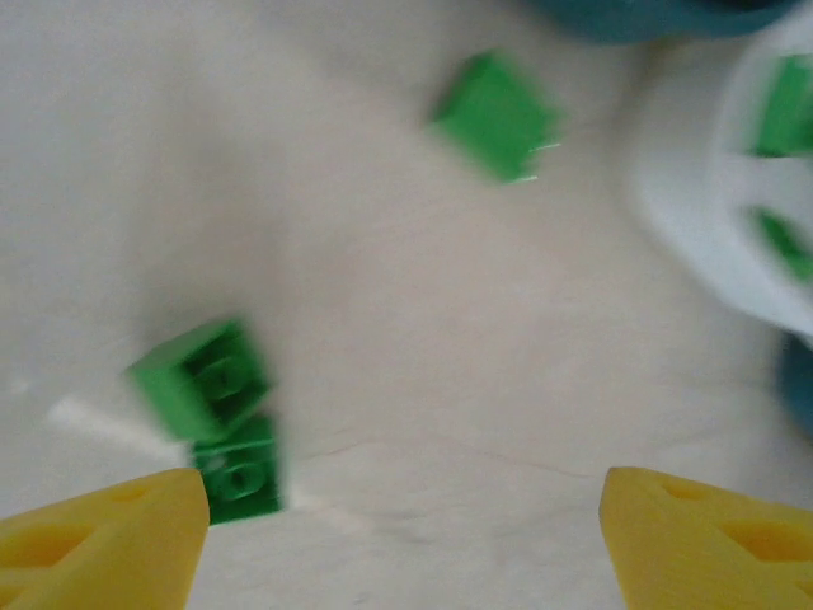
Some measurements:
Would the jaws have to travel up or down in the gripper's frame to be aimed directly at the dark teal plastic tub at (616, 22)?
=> up
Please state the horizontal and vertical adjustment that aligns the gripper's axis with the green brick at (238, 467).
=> left: 5.9 cm / down: 5.9 cm
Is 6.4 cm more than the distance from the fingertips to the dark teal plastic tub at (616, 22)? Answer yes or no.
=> no
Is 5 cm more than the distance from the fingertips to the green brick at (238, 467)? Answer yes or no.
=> no
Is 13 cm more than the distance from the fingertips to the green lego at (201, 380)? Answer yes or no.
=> yes
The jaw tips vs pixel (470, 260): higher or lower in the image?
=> lower
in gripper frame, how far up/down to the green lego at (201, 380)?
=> down: 2.4 cm
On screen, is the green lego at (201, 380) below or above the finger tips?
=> above
